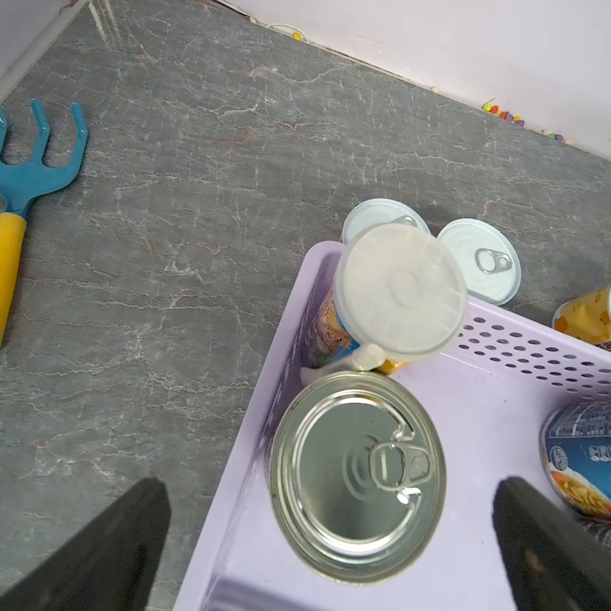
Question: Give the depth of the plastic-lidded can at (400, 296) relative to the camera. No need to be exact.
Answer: 160mm

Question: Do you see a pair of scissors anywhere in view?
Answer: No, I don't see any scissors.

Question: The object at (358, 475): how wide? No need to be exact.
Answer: 79mm

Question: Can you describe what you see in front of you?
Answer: I'm looking down at a pale lilac basket holding several containers, including a can with a pull tab and one with a white plastic lid. More cans stand outside the basket on a grey surface with pale, marble-like veins. A blue-pronged tool with a yellow handle lies off to the left, and a white wall runs along the back.

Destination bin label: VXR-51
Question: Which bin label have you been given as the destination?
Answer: VXR-51

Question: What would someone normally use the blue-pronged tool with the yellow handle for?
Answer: It's normally used for loosening and raking soil in a garden.

